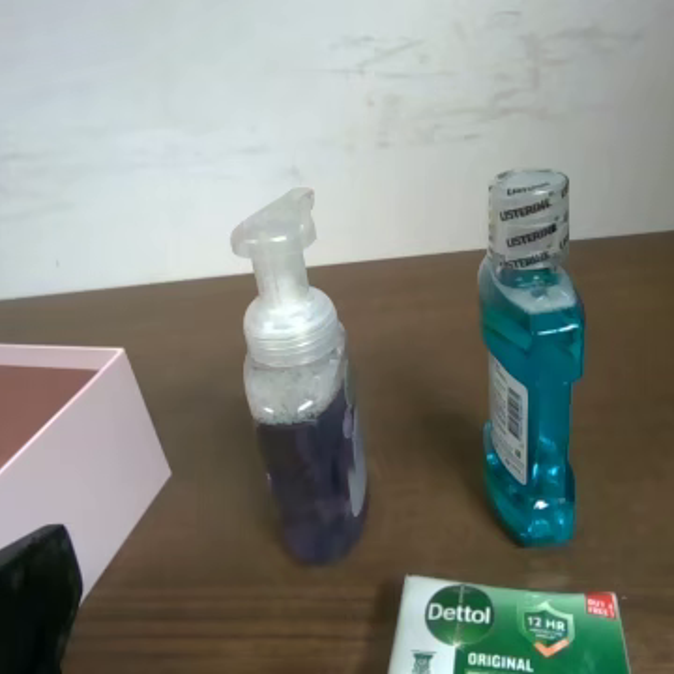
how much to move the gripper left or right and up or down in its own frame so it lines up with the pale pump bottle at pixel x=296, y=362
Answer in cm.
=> 3.1 centimeters to the left, then 4.4 centimeters down
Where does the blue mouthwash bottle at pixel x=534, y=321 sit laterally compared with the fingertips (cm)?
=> 6.3 centimeters to the right
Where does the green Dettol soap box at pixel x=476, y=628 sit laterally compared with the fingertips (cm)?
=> 4.1 centimeters to the right
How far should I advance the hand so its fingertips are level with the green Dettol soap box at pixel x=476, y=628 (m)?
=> Approx. 0.094 meters
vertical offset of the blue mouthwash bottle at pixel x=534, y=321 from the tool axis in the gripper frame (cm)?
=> 2.1 centimeters down
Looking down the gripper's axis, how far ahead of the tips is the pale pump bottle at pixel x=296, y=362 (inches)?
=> Approx. 6.0 inches
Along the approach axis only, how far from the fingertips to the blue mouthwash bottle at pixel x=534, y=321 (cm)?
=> Approx. 14.3 centimeters
